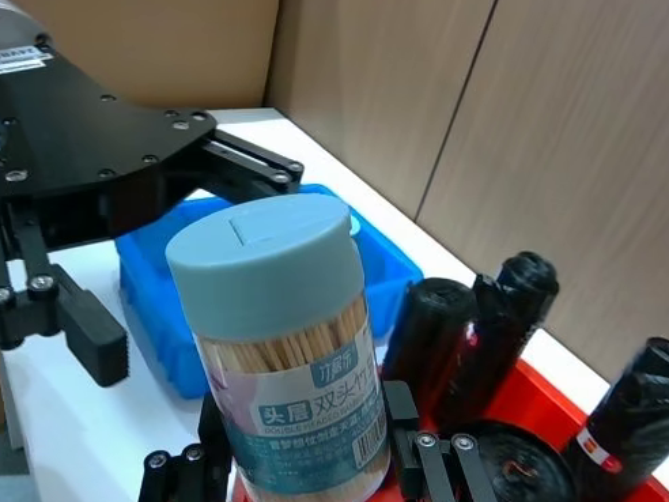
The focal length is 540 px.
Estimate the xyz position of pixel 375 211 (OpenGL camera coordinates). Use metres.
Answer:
(0.055, 0.053, -0.726)

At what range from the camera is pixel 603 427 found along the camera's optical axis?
0.336 metres

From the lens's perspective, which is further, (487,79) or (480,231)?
(480,231)

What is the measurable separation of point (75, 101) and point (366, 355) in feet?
0.453

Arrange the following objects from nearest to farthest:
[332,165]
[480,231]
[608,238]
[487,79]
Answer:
1. [608,238]
2. [487,79]
3. [480,231]
4. [332,165]

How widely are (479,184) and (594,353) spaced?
0.216 m

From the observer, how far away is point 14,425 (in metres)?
0.954

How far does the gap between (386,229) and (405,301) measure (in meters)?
0.385

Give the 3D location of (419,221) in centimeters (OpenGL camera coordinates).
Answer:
(11.1, 4.0, -71.6)

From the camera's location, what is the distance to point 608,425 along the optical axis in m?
0.333

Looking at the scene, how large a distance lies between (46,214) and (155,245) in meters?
0.356

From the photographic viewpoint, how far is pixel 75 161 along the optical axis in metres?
0.161

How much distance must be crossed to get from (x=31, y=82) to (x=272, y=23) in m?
0.746

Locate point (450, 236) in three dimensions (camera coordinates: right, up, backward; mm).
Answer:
(144, 19, -679)

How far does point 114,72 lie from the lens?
765 millimetres

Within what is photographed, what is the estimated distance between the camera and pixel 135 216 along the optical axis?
176 millimetres

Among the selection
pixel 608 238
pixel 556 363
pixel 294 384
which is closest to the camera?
pixel 294 384

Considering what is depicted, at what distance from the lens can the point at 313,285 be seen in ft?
0.381

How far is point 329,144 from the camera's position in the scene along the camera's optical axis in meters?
0.838

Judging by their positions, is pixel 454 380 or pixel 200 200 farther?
pixel 200 200

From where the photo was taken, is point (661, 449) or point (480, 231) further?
point (480, 231)

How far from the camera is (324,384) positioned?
0.409ft
